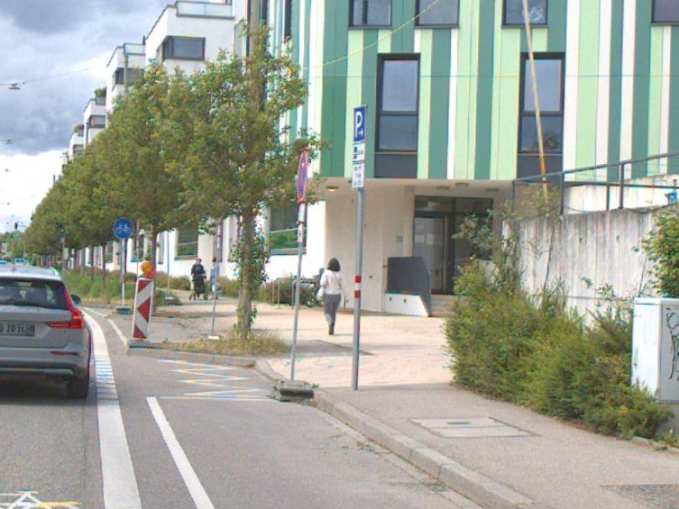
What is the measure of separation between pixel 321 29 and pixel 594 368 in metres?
27.4

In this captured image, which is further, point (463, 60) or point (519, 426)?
point (463, 60)

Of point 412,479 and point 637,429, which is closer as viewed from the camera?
point 412,479

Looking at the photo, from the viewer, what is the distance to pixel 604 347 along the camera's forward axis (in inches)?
557

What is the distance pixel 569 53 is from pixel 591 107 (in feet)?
4.81

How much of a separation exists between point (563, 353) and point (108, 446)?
458 centimetres

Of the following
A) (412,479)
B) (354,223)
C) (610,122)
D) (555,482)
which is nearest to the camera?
(555,482)

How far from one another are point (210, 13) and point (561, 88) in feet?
127

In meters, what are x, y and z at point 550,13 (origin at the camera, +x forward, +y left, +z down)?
(38.93, -5.52, -6.03)

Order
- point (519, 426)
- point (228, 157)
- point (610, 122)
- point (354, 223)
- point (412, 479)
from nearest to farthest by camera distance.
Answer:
point (412, 479)
point (519, 426)
point (228, 157)
point (610, 122)
point (354, 223)

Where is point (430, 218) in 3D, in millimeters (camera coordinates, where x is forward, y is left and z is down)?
(47338, -2917, -1095)

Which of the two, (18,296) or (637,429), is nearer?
(637,429)

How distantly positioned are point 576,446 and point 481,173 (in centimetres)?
2705

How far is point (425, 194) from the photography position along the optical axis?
44.3 meters

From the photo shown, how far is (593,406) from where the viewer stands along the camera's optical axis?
45.0 ft

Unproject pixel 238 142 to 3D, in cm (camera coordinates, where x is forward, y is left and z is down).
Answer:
(2573, 179, -189)

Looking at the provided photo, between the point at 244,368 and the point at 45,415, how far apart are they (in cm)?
837

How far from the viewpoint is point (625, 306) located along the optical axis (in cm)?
1434

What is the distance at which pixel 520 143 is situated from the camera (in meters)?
39.2

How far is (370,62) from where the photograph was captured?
130ft

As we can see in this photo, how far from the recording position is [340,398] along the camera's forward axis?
16829 mm

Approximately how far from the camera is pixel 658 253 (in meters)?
14.3

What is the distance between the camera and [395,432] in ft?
44.3
